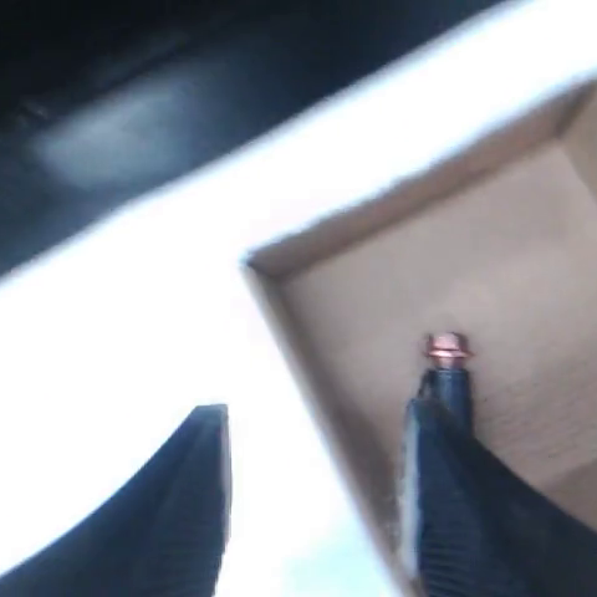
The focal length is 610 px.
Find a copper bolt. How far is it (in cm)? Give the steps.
Position in the image: (447, 348)
Edges: (427, 350), (468, 350)
Span in the image = 468 - 427 = 41 px
Real span ≈ 2.1 cm
Distance from the camera = focal length × real span / span in the image = 610 × 2.1 / 41 = 31.2 cm
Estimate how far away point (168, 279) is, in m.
0.357
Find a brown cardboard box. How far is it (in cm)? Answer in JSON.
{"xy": [551, 243], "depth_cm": 32.6}
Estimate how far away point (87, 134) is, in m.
0.396
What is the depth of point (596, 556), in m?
0.067
